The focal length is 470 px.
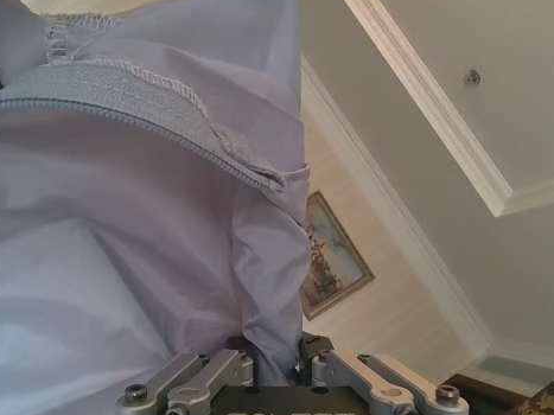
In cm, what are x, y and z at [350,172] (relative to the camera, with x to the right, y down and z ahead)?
(58.6, -27.6, 379.7)

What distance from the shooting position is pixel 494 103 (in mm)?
2502

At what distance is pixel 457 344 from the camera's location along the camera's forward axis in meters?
3.646

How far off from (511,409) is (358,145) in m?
2.148

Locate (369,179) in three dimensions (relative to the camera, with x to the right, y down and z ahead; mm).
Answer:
(740, -219, 3809)

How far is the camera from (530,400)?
266.4cm

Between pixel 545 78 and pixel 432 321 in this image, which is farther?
pixel 432 321

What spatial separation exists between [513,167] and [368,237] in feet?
4.276

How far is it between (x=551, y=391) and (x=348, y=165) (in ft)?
6.782

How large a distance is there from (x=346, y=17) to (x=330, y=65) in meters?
0.551

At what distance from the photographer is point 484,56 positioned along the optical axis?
93.88 inches

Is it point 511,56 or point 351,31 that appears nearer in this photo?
point 511,56

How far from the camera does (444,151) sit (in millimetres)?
2906

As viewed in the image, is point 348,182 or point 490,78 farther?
point 348,182

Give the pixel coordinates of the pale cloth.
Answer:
[104, 249]

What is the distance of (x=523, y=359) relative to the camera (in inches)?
125.21

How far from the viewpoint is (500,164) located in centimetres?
271.6

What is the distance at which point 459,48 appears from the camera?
8.188ft
